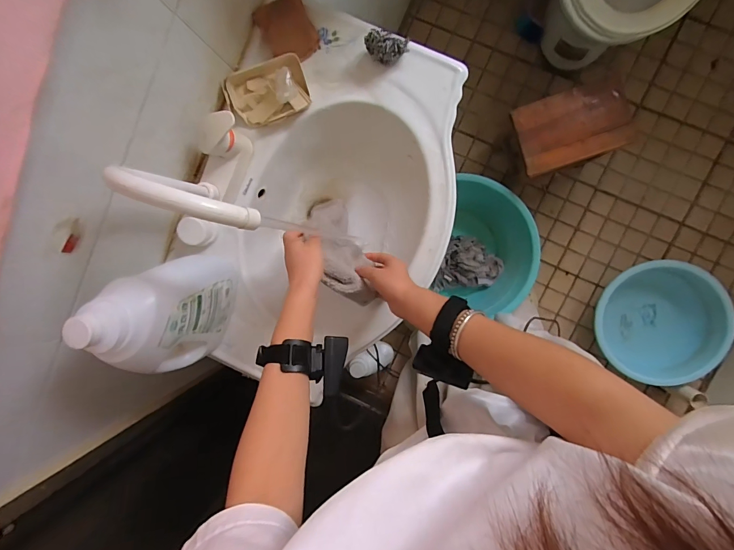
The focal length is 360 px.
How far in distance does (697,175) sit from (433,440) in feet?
4.757

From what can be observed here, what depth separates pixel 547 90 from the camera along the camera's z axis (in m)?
1.242

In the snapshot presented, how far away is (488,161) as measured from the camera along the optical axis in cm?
131.3

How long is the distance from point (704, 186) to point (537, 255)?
670 millimetres

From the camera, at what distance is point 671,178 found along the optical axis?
1.223 metres

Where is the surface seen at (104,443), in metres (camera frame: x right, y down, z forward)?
(-0.478, 0.308, 0.668)

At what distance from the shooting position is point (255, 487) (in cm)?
31.8

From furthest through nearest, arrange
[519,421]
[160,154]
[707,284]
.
[707,284]
[160,154]
[519,421]

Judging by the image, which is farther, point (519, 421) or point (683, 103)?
point (683, 103)

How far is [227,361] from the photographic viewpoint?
2.037ft

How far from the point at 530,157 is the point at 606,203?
45.8 centimetres

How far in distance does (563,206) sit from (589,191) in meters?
0.095

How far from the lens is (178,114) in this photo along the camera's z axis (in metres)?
0.516

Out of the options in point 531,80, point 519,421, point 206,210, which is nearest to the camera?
point 206,210

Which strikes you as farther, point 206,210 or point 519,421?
point 519,421

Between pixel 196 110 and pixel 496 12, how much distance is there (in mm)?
1246

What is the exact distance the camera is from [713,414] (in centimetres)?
20.3

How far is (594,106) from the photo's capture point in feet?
3.310

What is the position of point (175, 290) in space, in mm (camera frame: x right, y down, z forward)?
(-245, 20, 468)

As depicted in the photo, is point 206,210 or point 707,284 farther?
point 707,284

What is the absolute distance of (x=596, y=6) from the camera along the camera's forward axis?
85.5cm

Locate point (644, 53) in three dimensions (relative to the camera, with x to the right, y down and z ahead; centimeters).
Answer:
(92.9, -74.1, 121.0)

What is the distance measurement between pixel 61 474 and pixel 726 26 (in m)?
2.102
